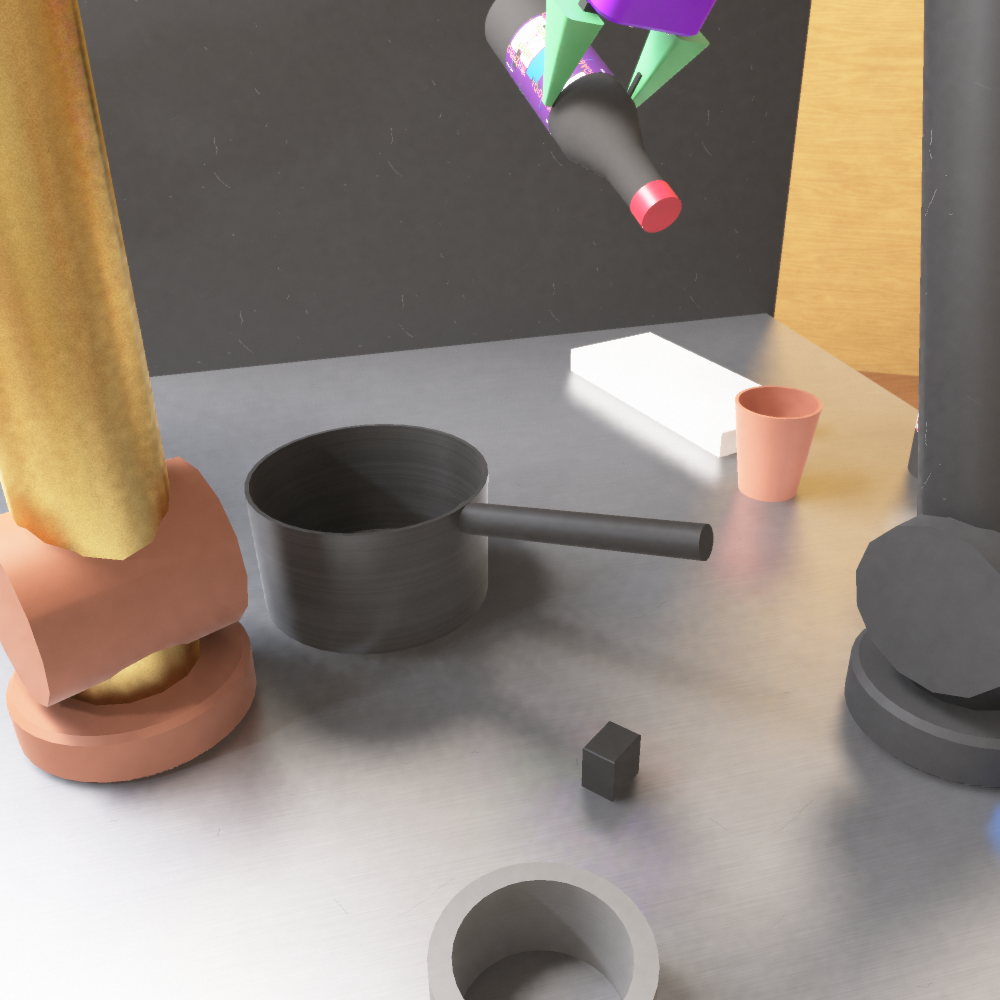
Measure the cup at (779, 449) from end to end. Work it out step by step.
Real size: about 10.1 cm
Edge pixels: (779, 386), (779, 501)
Apparent size = 501 - 386 = 115 px
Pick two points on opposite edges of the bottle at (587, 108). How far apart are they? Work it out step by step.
Real size: about 5.8 cm
Edge pixels: (551, 135), (621, 85)
Apparent size = sqrt((621 - 551)^2 + (135 - 85)^2) = 86 px
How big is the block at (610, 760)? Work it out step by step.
Real size: about 3.9 cm
Edge pixels: (594, 792), (626, 729)
Apparent size = sqrt((626 - 594)^2 + (792 - 729)^2) = 71 px
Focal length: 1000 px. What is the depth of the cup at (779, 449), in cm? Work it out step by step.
Distance = focal length * real size / apparent size = 1000 * 10.1 / 115 = 87.8 cm
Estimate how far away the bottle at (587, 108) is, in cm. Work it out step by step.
Distance = focal length * real size / apparent size = 1000 * 5.8 / 86 = 67.4 cm
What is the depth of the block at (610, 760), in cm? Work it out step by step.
Distance = focal length * real size / apparent size = 1000 * 3.9 / 71 = 54.9 cm
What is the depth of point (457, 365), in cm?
114.6
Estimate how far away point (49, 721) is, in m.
0.568
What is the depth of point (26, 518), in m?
0.525
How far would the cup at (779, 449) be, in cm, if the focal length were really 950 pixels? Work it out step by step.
Distance = focal length * real size / apparent size = 950 * 10.1 / 115 = 83.4 cm
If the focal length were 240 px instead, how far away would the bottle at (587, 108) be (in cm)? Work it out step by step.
Distance = focal length * real size / apparent size = 240 * 5.8 / 86 = 16.2 cm
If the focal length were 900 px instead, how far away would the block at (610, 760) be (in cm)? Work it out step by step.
Distance = focal length * real size / apparent size = 900 * 3.9 / 71 = 49.4 cm
